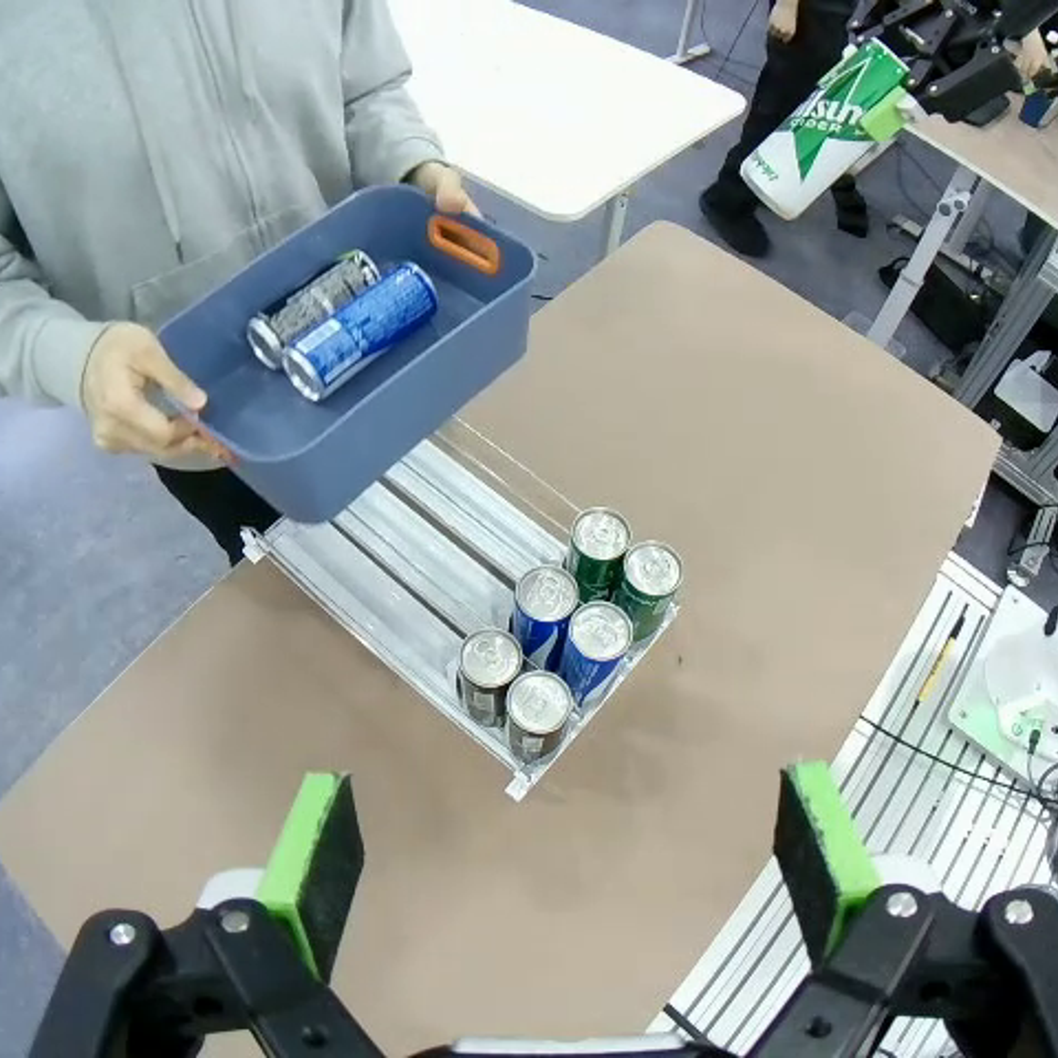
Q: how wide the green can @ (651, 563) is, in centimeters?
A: 4.7cm
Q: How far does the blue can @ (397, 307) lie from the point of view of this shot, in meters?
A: 0.630m
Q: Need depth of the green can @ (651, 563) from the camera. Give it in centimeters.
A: 66.9cm
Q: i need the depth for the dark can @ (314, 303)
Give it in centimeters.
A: 61.6cm
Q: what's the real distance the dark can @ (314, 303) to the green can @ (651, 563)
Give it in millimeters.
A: 359mm
